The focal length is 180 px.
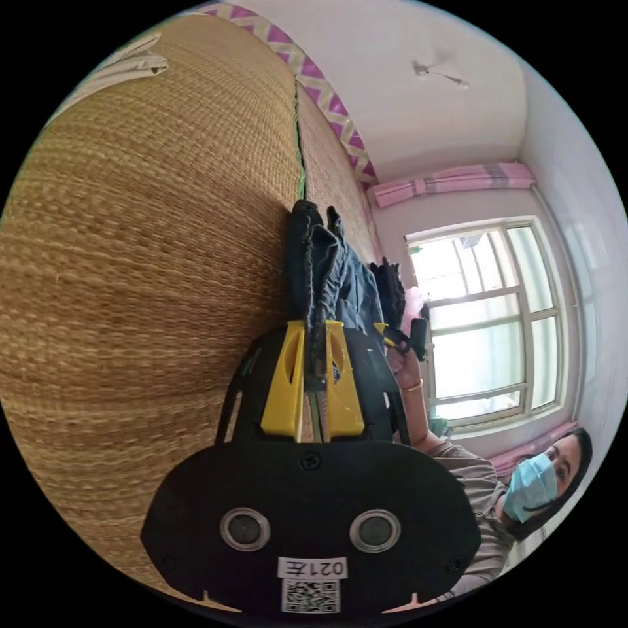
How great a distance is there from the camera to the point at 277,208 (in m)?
0.237

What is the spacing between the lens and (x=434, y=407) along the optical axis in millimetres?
1689

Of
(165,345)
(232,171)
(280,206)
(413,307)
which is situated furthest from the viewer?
(413,307)

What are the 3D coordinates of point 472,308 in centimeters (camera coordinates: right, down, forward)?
(178.9, -12.7, 164.5)

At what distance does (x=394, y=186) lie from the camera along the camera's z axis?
1.722 meters

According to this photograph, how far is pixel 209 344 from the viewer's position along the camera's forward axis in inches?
5.12

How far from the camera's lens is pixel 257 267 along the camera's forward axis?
19.1 centimetres

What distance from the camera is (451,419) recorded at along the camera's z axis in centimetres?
160.1

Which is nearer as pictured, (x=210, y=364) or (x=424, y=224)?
(x=210, y=364)

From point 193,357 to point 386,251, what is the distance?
2.208 m

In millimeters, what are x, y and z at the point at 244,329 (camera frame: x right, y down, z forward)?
(-67, 9, 165)

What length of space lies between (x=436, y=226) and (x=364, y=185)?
3.474ft

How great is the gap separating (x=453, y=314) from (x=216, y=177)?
2329 millimetres

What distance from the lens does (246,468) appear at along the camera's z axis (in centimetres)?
4.3

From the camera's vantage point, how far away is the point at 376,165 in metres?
1.691

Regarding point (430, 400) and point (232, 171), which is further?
point (430, 400)

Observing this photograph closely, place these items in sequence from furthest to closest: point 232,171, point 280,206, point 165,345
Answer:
1. point 280,206
2. point 232,171
3. point 165,345

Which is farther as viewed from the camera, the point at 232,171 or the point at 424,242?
the point at 424,242

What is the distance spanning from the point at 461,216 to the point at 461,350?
1555 mm

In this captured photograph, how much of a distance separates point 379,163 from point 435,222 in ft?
3.193

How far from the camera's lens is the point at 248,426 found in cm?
6.1

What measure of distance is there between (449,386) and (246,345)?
231.9 centimetres

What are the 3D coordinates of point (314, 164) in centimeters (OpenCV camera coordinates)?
(-0.4, -48.6, 45.8)
